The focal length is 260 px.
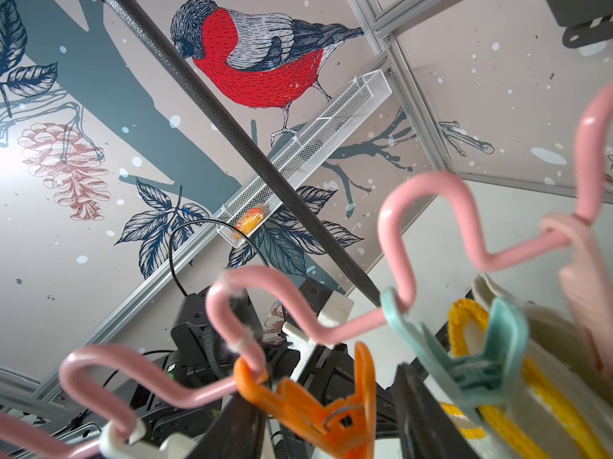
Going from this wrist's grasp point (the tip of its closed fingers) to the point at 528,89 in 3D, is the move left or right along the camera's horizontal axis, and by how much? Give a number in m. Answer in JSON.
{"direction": "right", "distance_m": 0.403}

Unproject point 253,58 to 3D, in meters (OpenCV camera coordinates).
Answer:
(-0.106, -0.330, 0.543)

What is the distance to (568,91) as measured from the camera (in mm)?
391

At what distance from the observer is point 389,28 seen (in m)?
0.532

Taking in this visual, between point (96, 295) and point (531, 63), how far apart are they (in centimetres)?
92.6

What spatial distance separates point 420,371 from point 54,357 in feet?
2.408

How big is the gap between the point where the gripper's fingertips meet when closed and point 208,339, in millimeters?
188

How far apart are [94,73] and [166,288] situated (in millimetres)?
403

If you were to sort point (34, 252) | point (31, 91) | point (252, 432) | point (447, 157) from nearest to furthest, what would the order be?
point (252, 432), point (31, 91), point (34, 252), point (447, 157)

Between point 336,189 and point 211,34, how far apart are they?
401 millimetres

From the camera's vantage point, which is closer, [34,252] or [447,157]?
[34,252]

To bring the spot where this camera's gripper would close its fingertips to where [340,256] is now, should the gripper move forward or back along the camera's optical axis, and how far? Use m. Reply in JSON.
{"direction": "forward", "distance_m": 0.212}

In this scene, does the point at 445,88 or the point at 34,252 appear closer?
the point at 34,252

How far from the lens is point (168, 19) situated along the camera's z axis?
19.29 inches

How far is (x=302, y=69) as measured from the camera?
0.575m

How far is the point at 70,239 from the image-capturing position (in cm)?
54.0

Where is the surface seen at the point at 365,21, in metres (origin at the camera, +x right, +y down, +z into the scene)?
(0.136, -0.440, 0.568)

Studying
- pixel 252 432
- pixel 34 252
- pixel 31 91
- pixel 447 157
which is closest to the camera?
pixel 252 432

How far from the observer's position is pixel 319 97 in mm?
603

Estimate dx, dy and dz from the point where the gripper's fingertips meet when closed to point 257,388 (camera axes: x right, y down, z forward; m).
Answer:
(-0.024, -0.004, -0.013)

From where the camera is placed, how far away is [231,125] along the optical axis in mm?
228

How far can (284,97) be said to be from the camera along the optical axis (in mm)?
582

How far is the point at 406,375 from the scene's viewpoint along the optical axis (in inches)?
3.30

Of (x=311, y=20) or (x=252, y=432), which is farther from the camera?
(x=311, y=20)

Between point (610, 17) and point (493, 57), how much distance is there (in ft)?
0.979

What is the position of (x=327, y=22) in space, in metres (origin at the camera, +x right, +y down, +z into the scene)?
(0.049, -0.426, 0.561)

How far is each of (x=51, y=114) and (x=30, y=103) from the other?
0.027 meters
